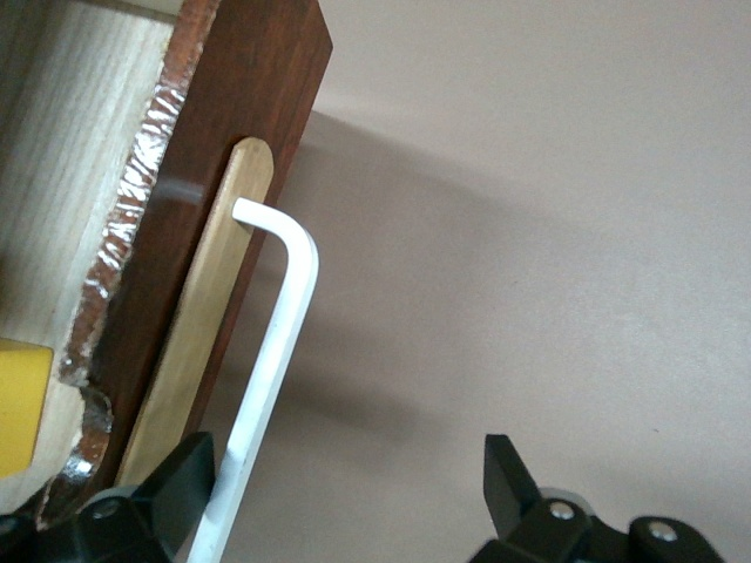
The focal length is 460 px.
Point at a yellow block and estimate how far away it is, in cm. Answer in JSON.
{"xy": [22, 404], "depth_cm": 20.4}
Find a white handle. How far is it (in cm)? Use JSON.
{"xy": [277, 365], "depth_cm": 14.3}
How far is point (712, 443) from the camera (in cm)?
25.1
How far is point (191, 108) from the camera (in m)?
0.126
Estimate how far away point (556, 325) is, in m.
0.271
